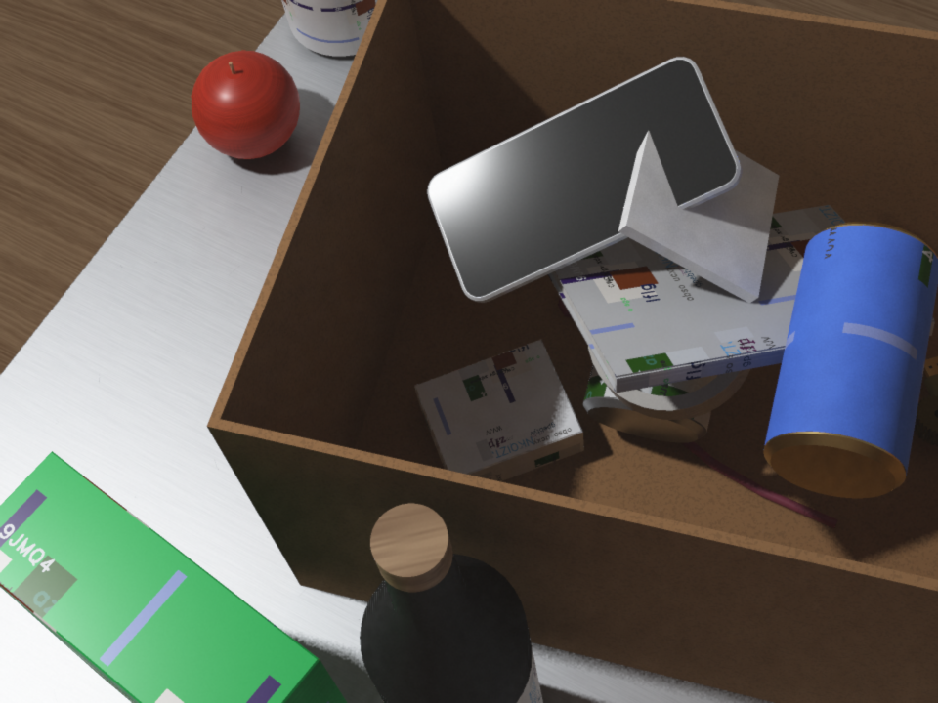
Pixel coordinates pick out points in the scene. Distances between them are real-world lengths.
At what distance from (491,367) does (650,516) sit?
0.273 meters

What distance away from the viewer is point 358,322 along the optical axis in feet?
2.833

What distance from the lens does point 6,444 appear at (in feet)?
3.079

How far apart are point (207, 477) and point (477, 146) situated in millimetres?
273

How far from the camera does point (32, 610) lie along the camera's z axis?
658mm

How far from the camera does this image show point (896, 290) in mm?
690

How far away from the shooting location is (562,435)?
86.9 cm

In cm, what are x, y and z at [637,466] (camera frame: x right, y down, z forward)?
(10.2, 7.0, 88.5)

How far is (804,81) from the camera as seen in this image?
80.3cm

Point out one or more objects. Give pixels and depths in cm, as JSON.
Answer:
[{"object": "can", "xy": [854, 361], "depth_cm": 67.3}, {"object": "tile", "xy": [705, 228], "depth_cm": 75.1}]

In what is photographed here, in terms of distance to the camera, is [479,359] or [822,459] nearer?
[822,459]

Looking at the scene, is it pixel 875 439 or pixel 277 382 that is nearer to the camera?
pixel 875 439

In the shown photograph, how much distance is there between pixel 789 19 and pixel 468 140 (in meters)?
0.248

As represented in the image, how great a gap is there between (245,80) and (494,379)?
10.72 inches

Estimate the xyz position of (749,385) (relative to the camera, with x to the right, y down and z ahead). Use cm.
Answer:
(17.4, 2.1, 90.4)

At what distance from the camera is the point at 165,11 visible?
2.324 m

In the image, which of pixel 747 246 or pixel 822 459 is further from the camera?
pixel 747 246

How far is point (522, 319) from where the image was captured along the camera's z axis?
942 mm
